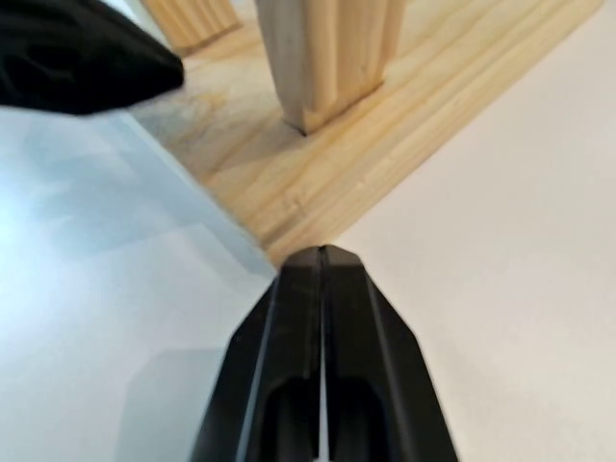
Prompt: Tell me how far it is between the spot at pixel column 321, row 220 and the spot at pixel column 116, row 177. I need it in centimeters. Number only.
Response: 10.7

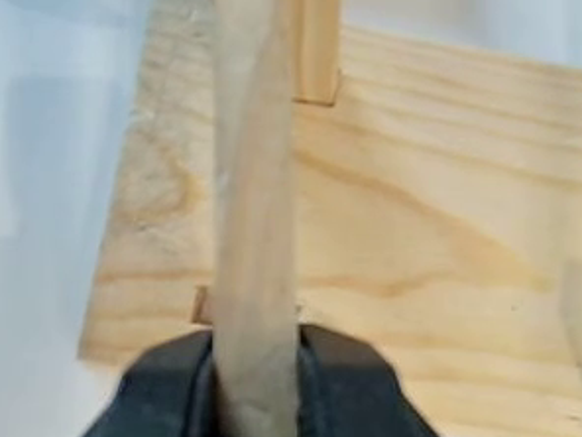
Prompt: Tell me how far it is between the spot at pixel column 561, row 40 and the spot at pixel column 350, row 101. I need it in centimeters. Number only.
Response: 10.2

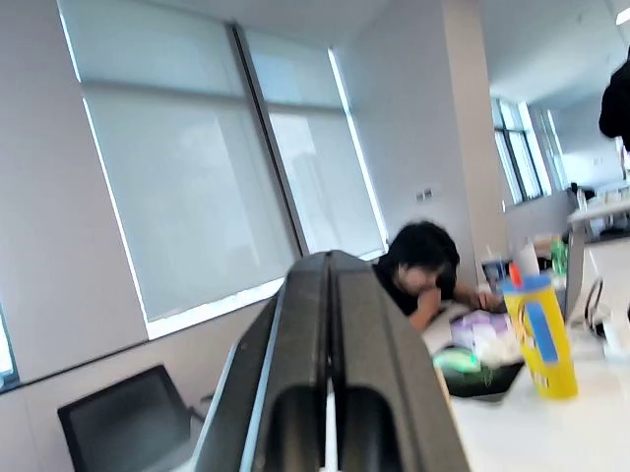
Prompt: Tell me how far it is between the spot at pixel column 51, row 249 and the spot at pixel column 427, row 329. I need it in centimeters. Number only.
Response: 153.9

